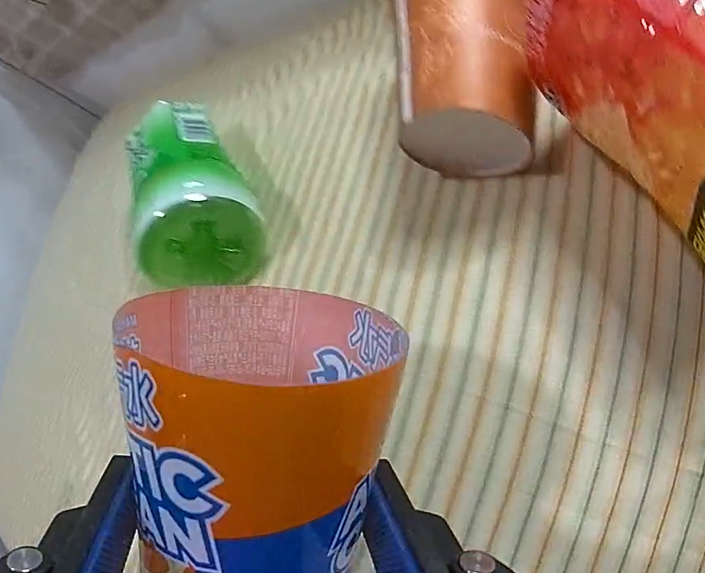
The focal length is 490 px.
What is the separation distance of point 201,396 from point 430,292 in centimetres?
13.2

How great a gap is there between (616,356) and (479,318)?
53 mm

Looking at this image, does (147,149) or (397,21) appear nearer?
(397,21)

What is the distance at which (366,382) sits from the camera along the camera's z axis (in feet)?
0.272

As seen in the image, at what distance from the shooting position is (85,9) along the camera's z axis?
13.06 inches

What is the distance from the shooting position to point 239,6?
33.6 cm

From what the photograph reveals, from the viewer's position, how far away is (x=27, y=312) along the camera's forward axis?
38.4cm

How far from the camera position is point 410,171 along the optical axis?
0.219m

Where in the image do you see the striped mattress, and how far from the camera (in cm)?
(599, 422), 14.0 cm

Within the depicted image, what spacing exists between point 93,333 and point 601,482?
0.311 meters

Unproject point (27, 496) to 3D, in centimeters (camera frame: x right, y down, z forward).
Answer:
(-23.6, 15.6, 28.0)

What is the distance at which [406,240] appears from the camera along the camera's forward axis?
20.6 centimetres

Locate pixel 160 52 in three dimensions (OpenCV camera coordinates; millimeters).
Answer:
(-167, -225, 398)

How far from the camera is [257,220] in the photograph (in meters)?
0.219

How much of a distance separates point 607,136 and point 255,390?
5.04 inches

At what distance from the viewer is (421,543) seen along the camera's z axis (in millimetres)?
80

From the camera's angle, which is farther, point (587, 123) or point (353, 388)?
point (587, 123)

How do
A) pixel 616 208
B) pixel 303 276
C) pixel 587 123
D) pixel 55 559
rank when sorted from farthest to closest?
pixel 303 276, pixel 616 208, pixel 587 123, pixel 55 559

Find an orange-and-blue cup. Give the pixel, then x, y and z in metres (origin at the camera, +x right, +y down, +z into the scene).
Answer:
[252, 502], at (-0.016, 0.036, 0.074)
